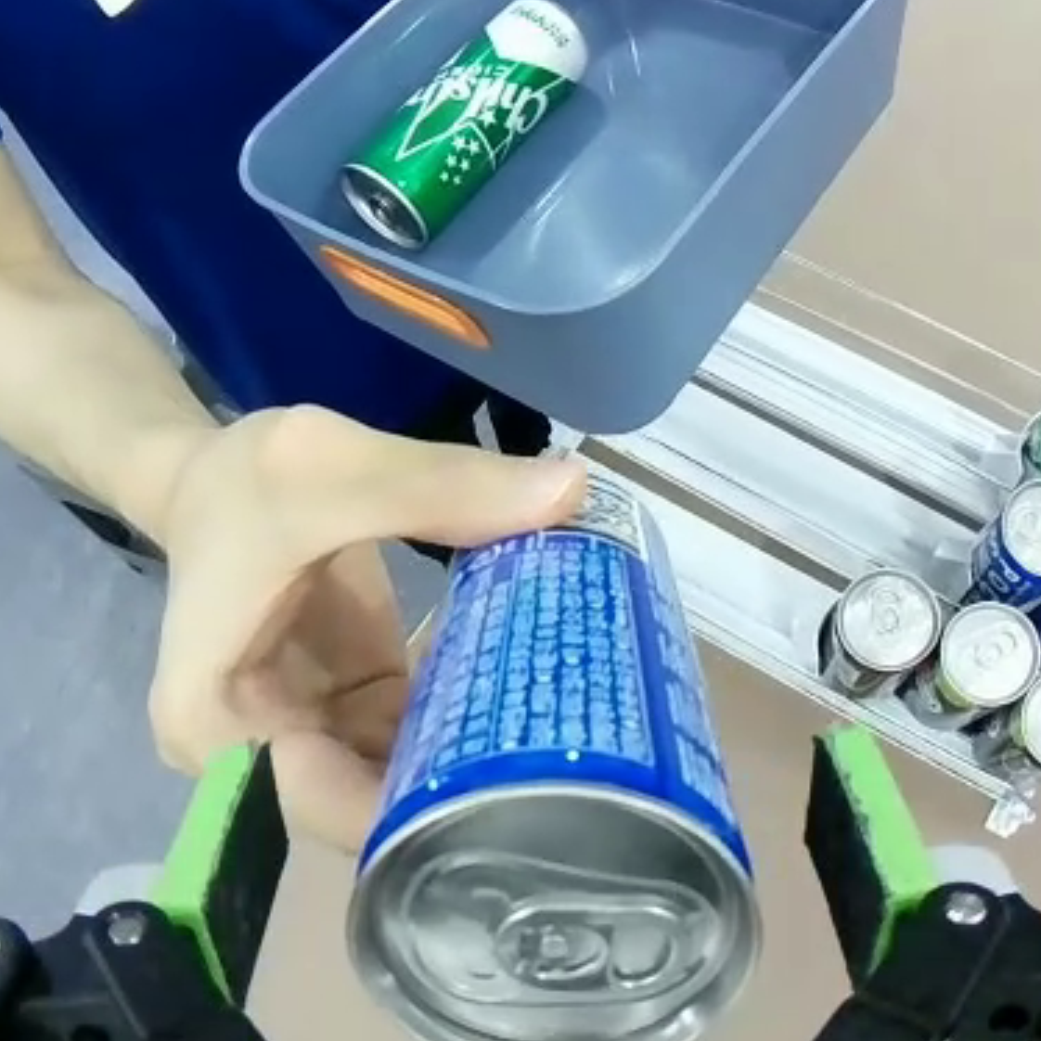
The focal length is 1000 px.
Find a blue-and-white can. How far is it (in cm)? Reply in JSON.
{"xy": [558, 783], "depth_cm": 13.5}
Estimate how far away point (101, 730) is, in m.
1.58
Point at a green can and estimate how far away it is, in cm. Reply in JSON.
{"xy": [463, 126], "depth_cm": 42.8}
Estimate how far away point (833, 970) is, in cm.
51.2
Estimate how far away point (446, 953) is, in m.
0.14
